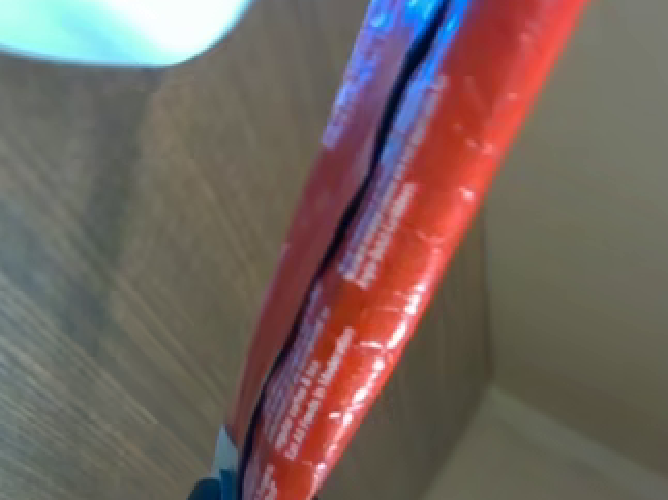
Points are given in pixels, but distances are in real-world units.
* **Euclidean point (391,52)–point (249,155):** 18.1 centimetres
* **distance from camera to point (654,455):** 63.8 centimetres
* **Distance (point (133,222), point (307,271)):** 14.8 centimetres
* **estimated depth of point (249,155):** 24.6 centimetres
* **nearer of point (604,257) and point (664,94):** point (664,94)
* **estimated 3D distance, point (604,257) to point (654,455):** 28.3 centimetres
